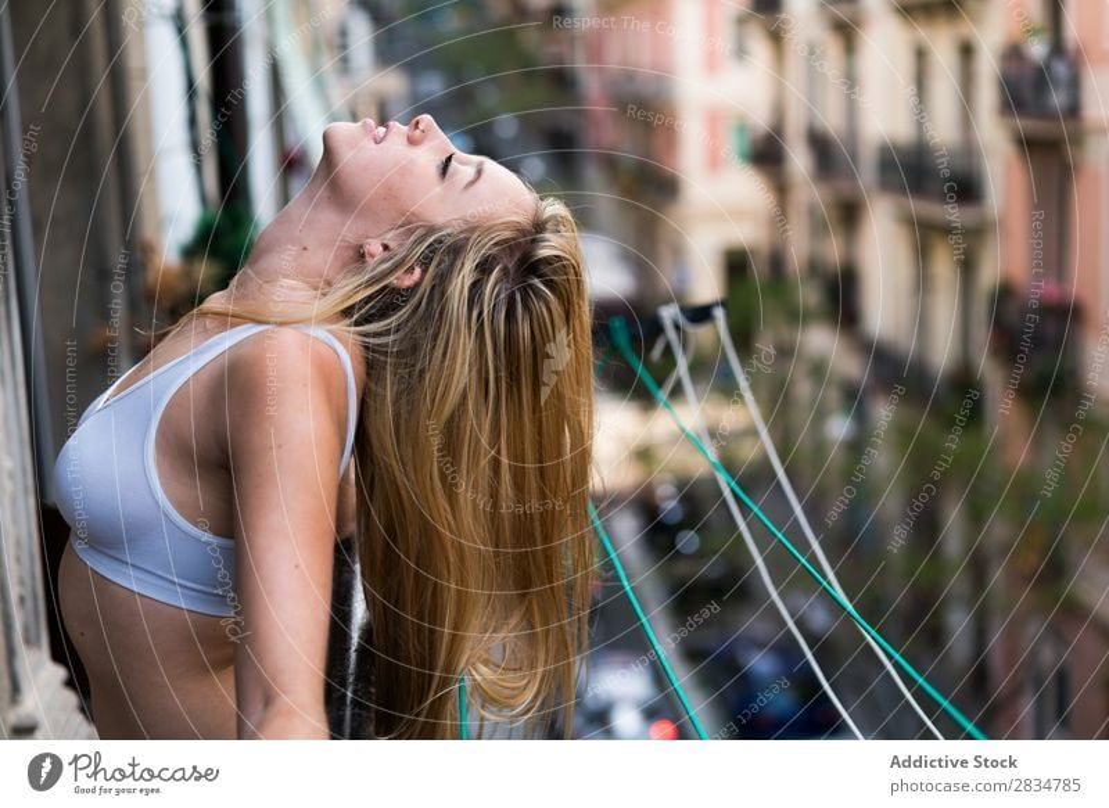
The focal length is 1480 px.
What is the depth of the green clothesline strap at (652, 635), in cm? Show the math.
Edge pixels: (589, 510), (703, 739)
Real size ≈ 24.8 cm
Apparent size = √((703 - 589)² + (739 - 510)²) = 256 px
Depth = focal length · real size / apparent size = 1480 · 24.8 / 256 = 143.4 cm
